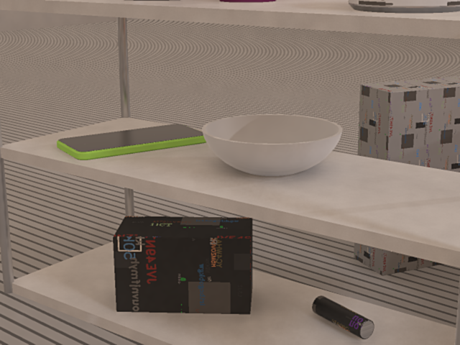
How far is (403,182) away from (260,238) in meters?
0.35

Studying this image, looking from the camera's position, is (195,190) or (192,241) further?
(192,241)

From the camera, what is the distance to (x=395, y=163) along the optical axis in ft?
2.41

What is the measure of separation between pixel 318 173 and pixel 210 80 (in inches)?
60.19

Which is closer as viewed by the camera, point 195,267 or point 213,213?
point 195,267

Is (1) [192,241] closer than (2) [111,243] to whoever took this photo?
Yes

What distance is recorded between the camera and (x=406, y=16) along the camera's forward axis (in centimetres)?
52.2

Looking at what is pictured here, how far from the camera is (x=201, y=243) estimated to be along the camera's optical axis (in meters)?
0.75

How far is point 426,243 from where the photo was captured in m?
0.54

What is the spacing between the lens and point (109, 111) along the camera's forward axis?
180.1 centimetres

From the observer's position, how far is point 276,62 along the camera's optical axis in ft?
8.35

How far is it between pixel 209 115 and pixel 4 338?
41.39 inches

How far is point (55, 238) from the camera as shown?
1.01 m

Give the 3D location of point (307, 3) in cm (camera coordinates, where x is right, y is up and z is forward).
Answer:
(6.3, 13.8, 65.3)

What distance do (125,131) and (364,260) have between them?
1.013 ft

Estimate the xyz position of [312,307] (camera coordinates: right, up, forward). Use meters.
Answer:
(0.078, -0.128, 0.762)

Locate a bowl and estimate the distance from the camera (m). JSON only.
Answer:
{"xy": [272, 133], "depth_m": 0.767}

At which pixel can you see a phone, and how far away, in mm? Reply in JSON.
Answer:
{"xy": [130, 141], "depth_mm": 788}

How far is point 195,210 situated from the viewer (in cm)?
110.9
